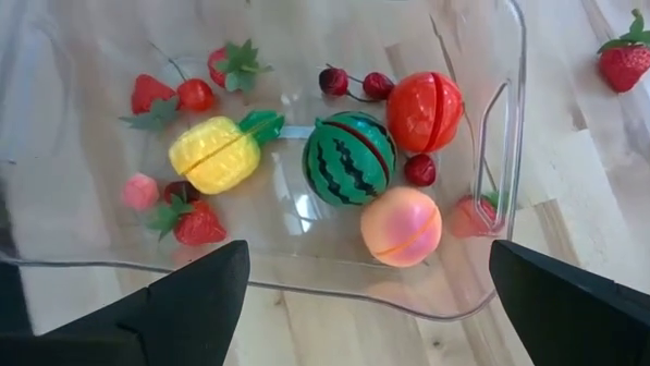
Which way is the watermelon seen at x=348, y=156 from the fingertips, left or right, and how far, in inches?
Roughly 0.4 inches left for the watermelon seen at x=348, y=156.
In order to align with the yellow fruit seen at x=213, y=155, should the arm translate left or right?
Should be left.
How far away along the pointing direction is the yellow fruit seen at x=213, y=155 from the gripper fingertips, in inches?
Around 5.1 inches to go.
